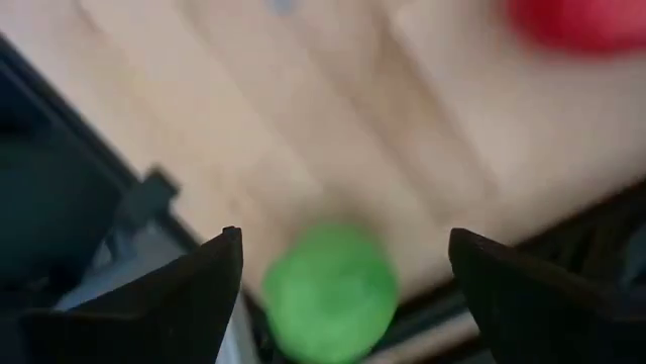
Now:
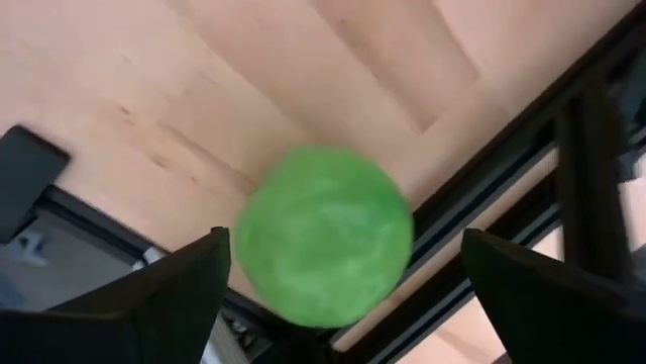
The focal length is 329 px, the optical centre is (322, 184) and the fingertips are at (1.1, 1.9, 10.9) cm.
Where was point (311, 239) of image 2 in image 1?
[313, 294]
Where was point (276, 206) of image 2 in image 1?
[296, 264]
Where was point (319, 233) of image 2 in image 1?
[321, 293]
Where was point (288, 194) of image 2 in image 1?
[306, 257]
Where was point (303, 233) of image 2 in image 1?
[310, 290]
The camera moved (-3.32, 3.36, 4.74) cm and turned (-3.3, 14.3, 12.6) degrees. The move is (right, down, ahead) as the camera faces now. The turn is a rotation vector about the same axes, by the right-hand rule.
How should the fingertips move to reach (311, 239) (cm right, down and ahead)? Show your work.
In image 1: (313, 294)
Lens distortion: small
With the camera's turn undone = (313, 294) rotated by (3.3, -14.3, -12.6) degrees = (253, 285)
Parallax in x = 253 - 311 = -58 px
Pixels from centre = 253 - 322 = -69 px
Depth = (focal length · move right - pixels from centre · move ahead) / parallax = (329 · (-3.32) - (-69) · 4.74) / (-58) = (-1092.28 - (-327.06)) / (-58) = -765.22 / (-58) = 13.2 cm
Right of the camera = (x - centre x) · depth / focal length = (311 - 322) · 13.2 / 329 = -0.4 cm
Down from the camera = (y - centre y) · depth / focal length = (239 - 184) · 13.2 / 329 = 2.2 cm
From the fingertips = (right, down, depth) - fingertips = (-0.4, 2.2, 13.2) - (1.1, 1.9, 10.9) = (-1.5, 0.3, 2.3) cm
Between the fingers? no
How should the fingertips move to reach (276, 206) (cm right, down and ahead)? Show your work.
In image 1: (296, 264)
Lens distortion: small
With the camera's turn undone = (296, 264) rotated by (3.3, -14.3, -12.6) degrees = (229, 260)
Parallax in y = 260 - 206 = 54 px
Pixels from centre = 260 - 184 = 76 px
Depth = (focal length · move down - pixels from centre · move ahead) / parallax = (329 · 3.36 - 76 · 4.74) / 54 = (1105.44 - 360.24) / 54 = 745.2 / 54 = 13.8 cm
Right of the camera = (x - centre x) · depth / focal length = (276 - 322) · 13.8 / 329 = -1.9 cm
Down from the camera = (y - centre y) · depth / focal length = (206 - 184) · 13.8 / 329 = 0.9 cm
From the fingertips = (right, down, depth) - fingertips = (-1.9, 0.9, 13.8) - (1.1, 1.9, 10.9) = (-3.0, -1.0, 2.9) cm
Between the fingers? no
